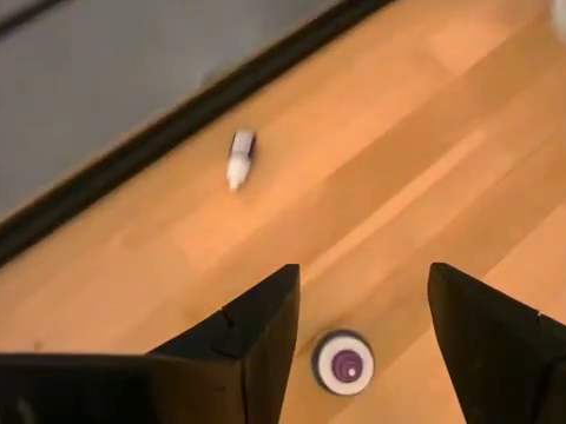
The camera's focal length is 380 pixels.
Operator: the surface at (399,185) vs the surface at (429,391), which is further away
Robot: The surface at (399,185).
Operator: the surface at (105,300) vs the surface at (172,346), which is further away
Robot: The surface at (105,300).
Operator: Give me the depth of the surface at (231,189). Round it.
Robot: 0.31 metres.
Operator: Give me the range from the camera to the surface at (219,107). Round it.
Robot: 0.33 metres.
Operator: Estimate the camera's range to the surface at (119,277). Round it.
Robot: 0.30 metres.
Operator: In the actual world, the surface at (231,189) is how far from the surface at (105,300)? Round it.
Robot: 0.12 metres.
